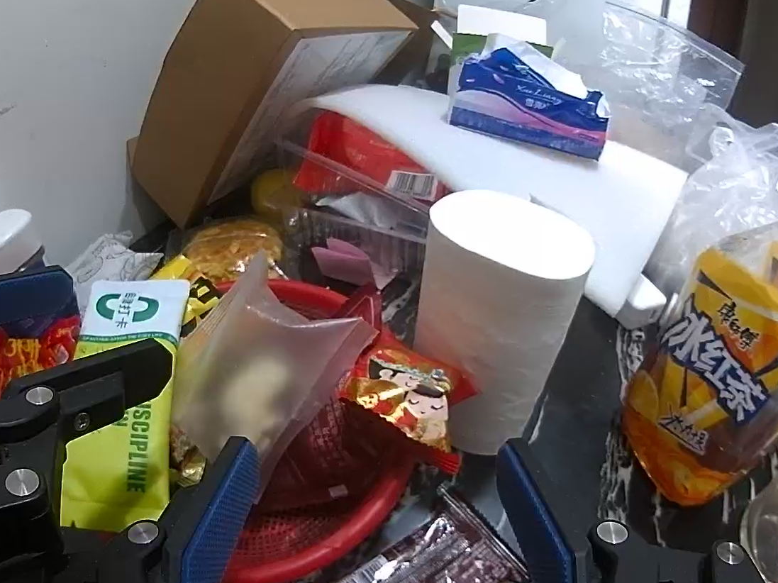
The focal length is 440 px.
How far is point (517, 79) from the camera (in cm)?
31.3
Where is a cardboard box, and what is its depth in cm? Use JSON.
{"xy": [281, 28], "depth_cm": 23.1}
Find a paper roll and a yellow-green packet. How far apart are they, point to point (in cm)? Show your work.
Paper roll: pixel (506, 265), depth ≈ 15.8 cm
Yellow-green packet: pixel (116, 470), depth ≈ 13.9 cm
Difference across the image ≈ 16.7 cm
Depth difference = 15.8 − 13.9 = 1.9 cm
Distance = √(difference across the image² + depth difference²) = √(16.7² + 1.9²) = 16.8 cm
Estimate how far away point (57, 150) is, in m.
0.290
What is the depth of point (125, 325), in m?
0.173
